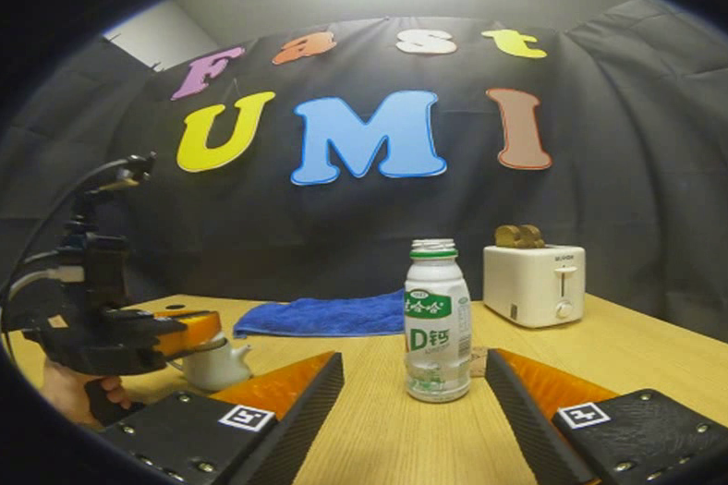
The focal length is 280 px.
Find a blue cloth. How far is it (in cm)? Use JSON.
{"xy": [359, 317], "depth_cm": 46.7}
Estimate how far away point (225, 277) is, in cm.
64.9
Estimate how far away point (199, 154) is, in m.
0.577
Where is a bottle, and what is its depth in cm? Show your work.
Position in the image: (437, 308)
Edges: (404, 321), (470, 320)
Apparent size = √((470 − 404)² + (321 − 320)²) = 66 px
Real size ≈ 5.5 cm
Depth = focal length × real size ÷ apparent size = 280 × 5.5 ÷ 66 = 23.3 cm
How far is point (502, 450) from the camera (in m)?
0.156
